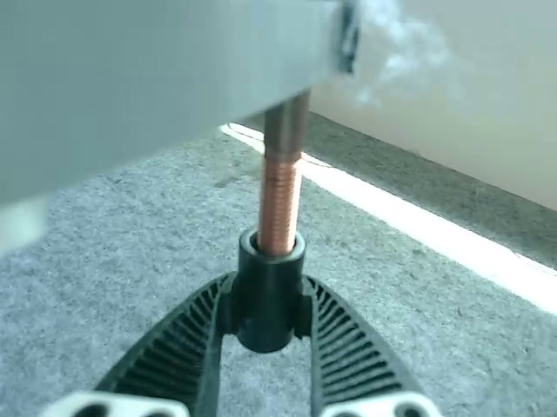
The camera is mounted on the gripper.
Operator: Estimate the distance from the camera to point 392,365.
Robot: around 8.5 centimetres
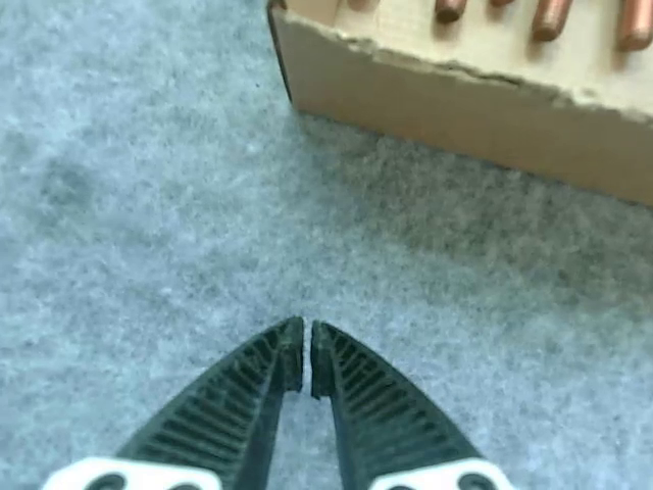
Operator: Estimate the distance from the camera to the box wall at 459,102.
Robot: around 11.1 centimetres
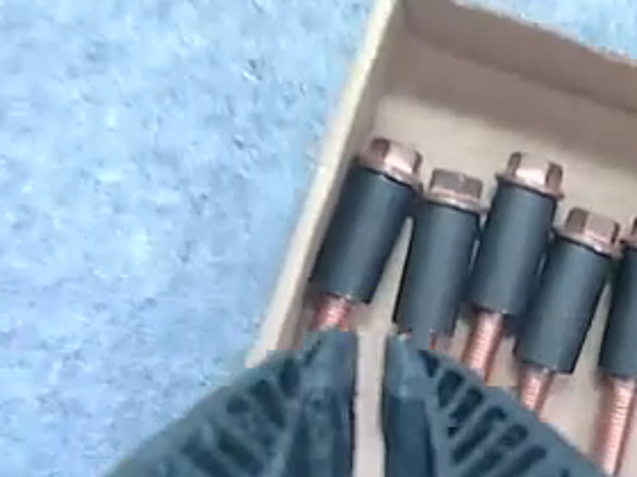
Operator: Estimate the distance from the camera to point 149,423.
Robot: around 29.7 centimetres
